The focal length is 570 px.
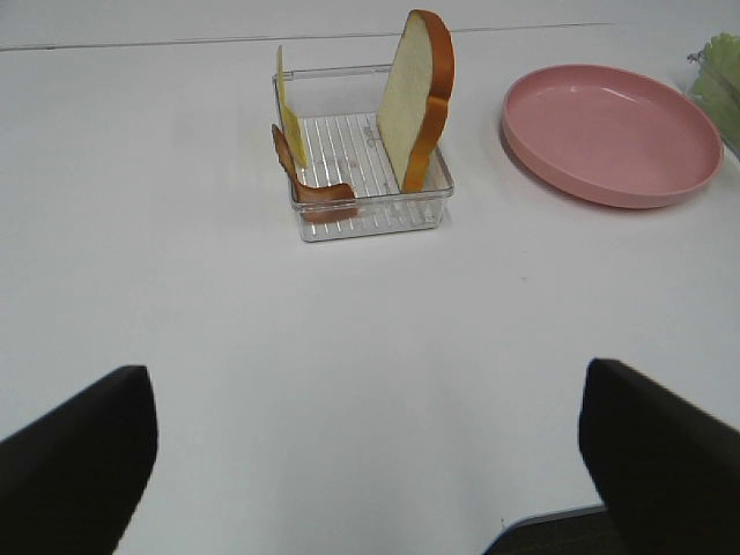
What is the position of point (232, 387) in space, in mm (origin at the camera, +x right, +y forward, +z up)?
(-92, 391, -93)

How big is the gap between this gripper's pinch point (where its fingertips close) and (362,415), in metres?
0.273

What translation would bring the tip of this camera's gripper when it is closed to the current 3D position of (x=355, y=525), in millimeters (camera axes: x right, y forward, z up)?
(-7, 217, -129)

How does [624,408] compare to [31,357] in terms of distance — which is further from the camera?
[31,357]

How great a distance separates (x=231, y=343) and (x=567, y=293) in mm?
265

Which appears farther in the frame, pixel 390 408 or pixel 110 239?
pixel 110 239

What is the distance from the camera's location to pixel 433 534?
33.6 centimetres

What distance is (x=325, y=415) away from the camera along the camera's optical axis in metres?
0.381

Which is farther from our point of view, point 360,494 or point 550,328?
point 550,328

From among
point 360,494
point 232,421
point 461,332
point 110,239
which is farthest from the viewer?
point 110,239

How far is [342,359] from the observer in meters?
0.410

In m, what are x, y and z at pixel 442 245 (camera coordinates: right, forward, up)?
(0.064, 0.487, 0.005)

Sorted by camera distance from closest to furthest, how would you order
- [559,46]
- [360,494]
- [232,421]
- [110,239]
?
[360,494] < [232,421] < [110,239] < [559,46]

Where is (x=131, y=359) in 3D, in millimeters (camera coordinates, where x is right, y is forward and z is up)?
(-166, 402, -75)

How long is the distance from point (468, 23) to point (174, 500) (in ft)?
2.116

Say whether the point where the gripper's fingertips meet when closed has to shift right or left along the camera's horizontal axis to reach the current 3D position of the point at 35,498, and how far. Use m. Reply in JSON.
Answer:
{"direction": "left", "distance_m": 0.046}

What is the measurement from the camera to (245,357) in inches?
16.00

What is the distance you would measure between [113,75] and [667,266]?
58.3cm

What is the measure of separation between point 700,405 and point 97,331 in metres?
0.429

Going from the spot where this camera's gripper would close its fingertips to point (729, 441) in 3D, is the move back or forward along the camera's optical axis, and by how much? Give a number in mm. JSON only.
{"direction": "back", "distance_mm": 35}

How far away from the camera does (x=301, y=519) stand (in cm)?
33.8

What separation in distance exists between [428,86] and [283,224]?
0.547ft

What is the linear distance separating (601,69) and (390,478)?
1.629 ft

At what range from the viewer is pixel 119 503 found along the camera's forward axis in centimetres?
10.4

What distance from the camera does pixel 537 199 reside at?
530mm

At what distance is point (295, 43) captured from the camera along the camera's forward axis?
0.690 metres

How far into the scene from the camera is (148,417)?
11.6cm
